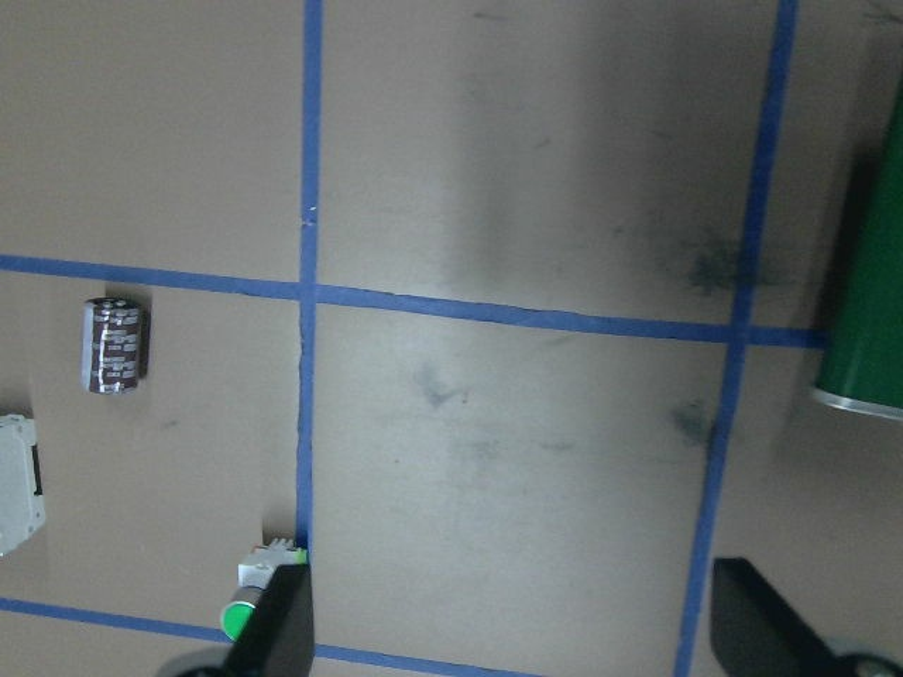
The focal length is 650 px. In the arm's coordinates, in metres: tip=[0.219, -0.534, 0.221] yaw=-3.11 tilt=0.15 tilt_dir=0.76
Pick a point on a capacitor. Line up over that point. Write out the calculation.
Capacitor: at (110, 330)
Where the gripper would land: (521, 362)
Error right in the image: about -0.229 m
Error up in the image: about 0.021 m
Image right, in the arm's axes = (cos(yaw), sin(yaw)) = (cos(-3.11), sin(-3.11)) = (-1.000, -0.032)
Image up, in the arm's axes = (-sin(yaw), cos(yaw)) = (0.032, -1.000)
Move = error right * image right + error up * image up = -0.229 * (-1.000, -0.032) + 0.021 * (0.032, -1.000) = (0.230, -0.014) m
New position = tip + move = (0.219, -0.534) + (0.230, -0.014) = (0.449, -0.548) m
Length of the move = sqrt(0.230^2 + (-0.014)^2) = 0.230 m
Lined up to begin with (within 0.02 m)? 0.230 >= 0.02, so no
